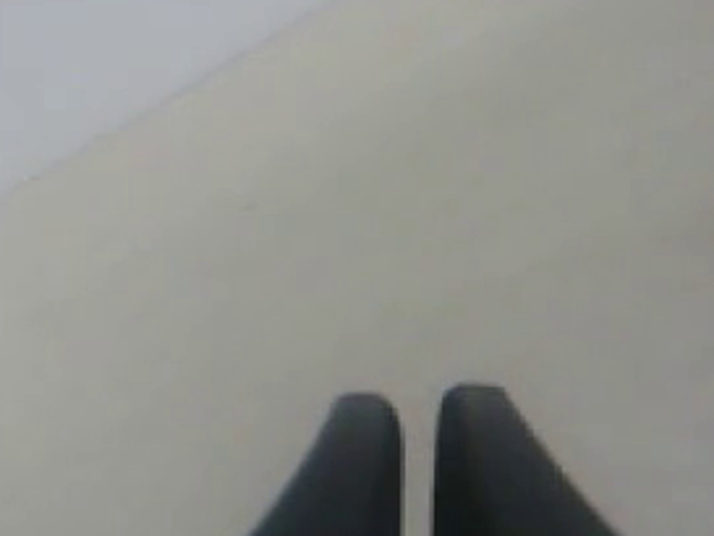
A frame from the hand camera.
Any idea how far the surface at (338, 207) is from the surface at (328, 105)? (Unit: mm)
~93 mm

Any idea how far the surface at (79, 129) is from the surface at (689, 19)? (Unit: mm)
~402 mm

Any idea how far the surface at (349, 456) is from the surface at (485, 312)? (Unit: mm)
~341 mm

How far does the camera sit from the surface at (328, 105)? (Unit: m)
~0.625 m

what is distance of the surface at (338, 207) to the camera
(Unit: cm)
~54.9 cm

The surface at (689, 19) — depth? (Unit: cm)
~48.9 cm

